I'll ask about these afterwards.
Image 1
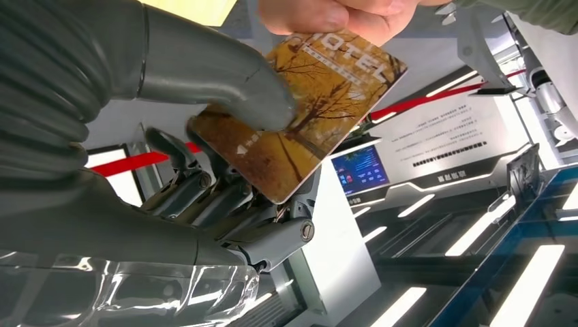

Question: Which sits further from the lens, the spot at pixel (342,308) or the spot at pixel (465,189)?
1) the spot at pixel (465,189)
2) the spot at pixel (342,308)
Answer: 1

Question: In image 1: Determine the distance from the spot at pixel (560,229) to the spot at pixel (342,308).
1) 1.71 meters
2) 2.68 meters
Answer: 2

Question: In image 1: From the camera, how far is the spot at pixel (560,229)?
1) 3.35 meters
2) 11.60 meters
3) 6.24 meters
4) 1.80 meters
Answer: 1

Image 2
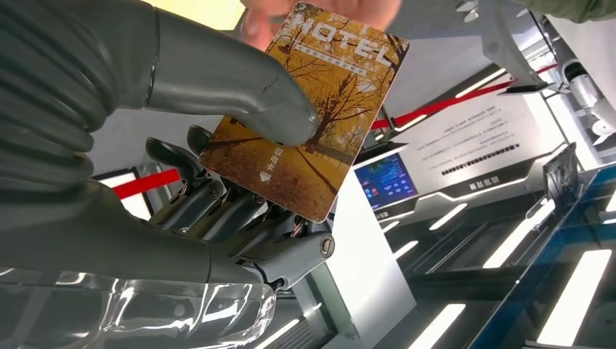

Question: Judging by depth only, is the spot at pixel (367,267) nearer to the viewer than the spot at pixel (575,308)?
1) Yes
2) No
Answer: 2

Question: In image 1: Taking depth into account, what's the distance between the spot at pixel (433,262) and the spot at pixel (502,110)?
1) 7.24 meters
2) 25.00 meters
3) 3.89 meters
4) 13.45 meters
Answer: 3

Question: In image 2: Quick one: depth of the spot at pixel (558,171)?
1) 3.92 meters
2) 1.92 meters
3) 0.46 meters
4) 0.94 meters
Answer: 1

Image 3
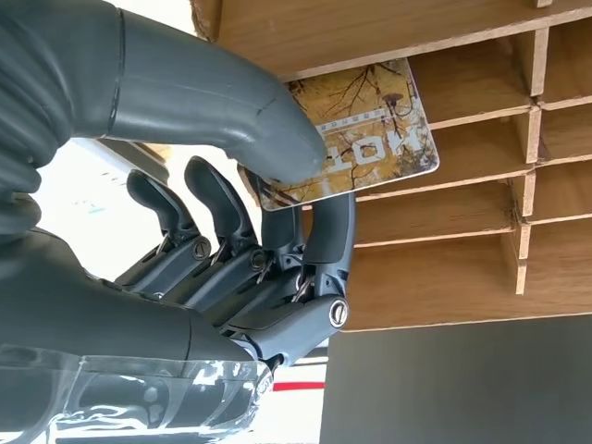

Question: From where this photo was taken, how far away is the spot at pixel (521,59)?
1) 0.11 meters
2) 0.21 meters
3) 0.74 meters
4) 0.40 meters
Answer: 1

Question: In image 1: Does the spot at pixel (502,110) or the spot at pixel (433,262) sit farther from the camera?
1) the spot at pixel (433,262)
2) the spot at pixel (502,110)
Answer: 2

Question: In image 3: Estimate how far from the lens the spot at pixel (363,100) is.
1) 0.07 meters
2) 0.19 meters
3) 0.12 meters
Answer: 3

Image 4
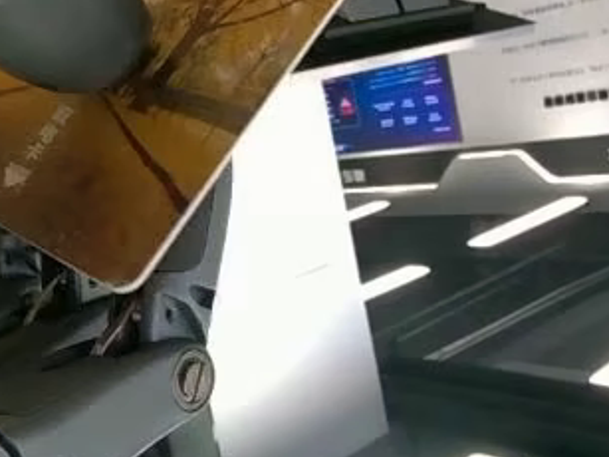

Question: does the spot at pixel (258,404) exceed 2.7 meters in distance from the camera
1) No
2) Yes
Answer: 2

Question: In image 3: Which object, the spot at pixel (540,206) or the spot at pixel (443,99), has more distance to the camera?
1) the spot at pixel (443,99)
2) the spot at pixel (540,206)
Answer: 2

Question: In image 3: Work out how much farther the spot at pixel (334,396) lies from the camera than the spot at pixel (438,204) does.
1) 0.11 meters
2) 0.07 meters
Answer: 1

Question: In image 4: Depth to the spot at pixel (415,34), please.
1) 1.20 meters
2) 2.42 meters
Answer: 1

